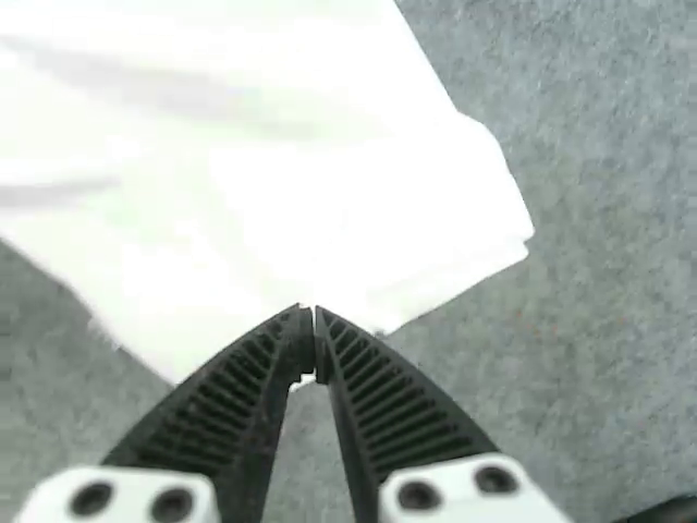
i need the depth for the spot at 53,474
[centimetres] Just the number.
21
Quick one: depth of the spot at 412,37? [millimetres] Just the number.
175
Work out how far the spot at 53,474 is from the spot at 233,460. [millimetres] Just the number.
180
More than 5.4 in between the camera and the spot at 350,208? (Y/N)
Y.
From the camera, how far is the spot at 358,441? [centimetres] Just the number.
9
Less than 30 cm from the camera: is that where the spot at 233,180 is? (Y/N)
Y.
